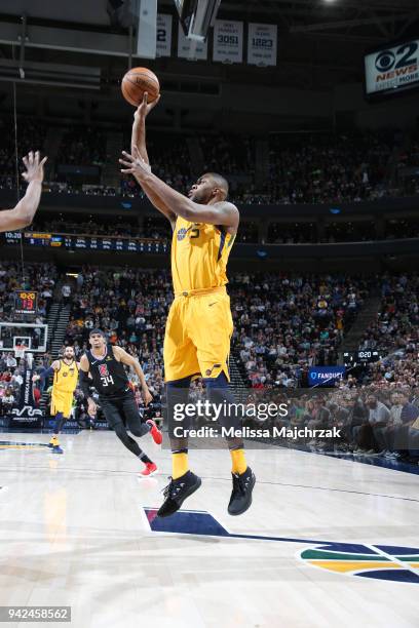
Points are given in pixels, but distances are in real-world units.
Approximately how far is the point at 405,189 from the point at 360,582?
2981 cm

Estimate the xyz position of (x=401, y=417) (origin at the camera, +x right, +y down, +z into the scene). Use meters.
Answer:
(3.63, 1.96, 11.99)

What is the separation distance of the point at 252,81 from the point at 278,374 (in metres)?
19.1

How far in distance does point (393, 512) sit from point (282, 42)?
31.5 m

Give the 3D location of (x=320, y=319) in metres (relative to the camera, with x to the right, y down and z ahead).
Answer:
(5.07, 0.26, 28.80)

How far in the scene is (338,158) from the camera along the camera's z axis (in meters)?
34.7

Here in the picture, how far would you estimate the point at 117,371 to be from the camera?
863 cm

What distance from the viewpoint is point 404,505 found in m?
6.88

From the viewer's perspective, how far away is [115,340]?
24859mm

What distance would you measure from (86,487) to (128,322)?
1992 centimetres

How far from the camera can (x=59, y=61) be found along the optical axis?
103 ft

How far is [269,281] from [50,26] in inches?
786

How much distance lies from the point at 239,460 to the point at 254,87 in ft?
112

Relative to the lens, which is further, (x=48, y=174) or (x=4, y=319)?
(x=48, y=174)

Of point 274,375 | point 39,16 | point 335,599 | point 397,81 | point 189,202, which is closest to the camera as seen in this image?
point 335,599

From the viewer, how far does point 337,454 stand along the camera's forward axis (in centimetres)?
1412

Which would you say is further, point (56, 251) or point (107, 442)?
point (56, 251)

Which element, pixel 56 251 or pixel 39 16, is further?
pixel 56 251

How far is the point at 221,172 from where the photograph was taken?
115 ft

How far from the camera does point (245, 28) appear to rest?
27719mm

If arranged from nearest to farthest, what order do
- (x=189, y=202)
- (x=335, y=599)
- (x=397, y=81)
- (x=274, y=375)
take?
(x=335, y=599), (x=189, y=202), (x=274, y=375), (x=397, y=81)

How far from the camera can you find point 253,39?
2788 centimetres

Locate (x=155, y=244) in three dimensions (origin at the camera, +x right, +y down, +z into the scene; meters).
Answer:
(-2.63, -3.39, 30.92)
